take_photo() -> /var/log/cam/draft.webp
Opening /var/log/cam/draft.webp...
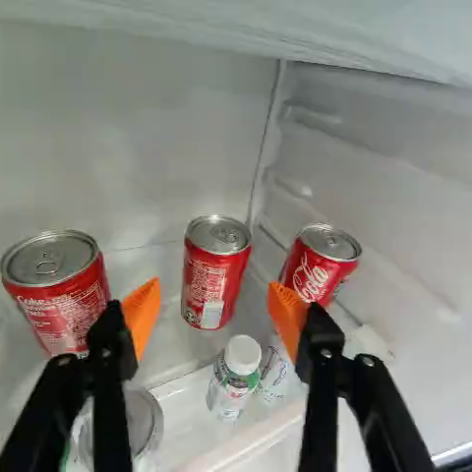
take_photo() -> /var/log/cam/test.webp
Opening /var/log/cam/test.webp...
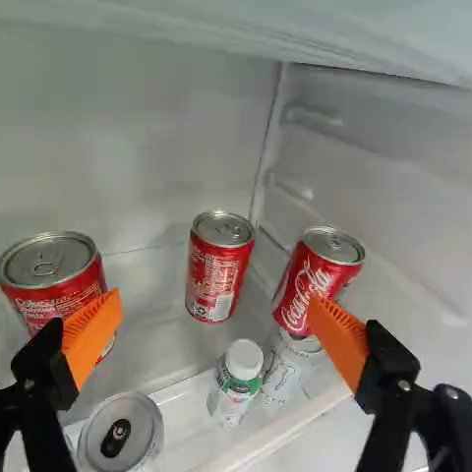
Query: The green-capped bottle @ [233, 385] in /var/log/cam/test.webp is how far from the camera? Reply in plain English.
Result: The depth of the green-capped bottle @ [233, 385] in /var/log/cam/test.webp is 25 cm.
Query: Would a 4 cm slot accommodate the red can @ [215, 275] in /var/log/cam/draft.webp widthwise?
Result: no
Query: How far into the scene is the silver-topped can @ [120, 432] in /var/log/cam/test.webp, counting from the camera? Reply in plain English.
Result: The silver-topped can @ [120, 432] in /var/log/cam/test.webp is at a depth of 18 cm.
